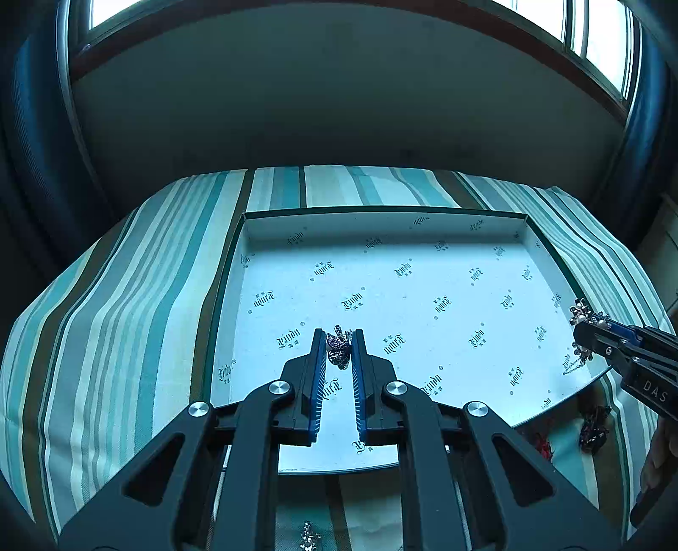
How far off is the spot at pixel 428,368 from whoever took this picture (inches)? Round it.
The camera is 7 in from the spot at pixel 428,368.
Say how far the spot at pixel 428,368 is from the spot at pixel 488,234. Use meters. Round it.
approx 0.19 m
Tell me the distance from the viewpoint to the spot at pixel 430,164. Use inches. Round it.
26 in, roughly.
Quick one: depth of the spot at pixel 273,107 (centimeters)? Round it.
I'd estimate 49 cm.
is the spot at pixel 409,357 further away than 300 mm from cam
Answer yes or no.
No
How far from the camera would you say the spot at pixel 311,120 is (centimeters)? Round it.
Roughly 53 cm from the viewpoint.
